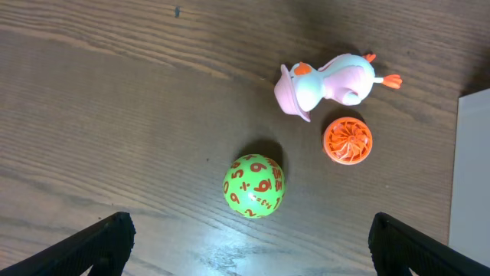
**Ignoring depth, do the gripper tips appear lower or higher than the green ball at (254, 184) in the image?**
lower

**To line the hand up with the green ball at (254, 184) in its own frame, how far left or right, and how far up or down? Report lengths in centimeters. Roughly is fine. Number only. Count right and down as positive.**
1, 7

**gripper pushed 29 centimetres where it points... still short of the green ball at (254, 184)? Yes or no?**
no

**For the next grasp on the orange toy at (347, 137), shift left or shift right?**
right

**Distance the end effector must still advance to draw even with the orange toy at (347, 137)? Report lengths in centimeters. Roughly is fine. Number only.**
17

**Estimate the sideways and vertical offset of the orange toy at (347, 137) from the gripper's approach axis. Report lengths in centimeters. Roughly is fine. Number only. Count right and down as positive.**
11, 5

